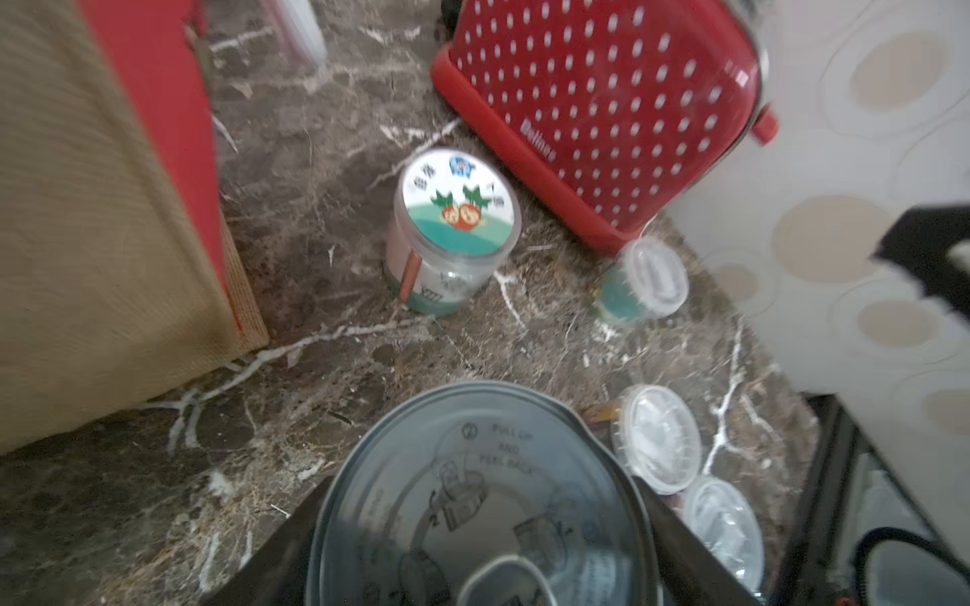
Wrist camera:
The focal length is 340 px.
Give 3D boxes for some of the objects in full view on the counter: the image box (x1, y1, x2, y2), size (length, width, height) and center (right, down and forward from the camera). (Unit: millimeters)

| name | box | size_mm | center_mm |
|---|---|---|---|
| small clear plastic container | [384, 148, 521, 316] | [80, 79, 87] | [-32, -40, 251] |

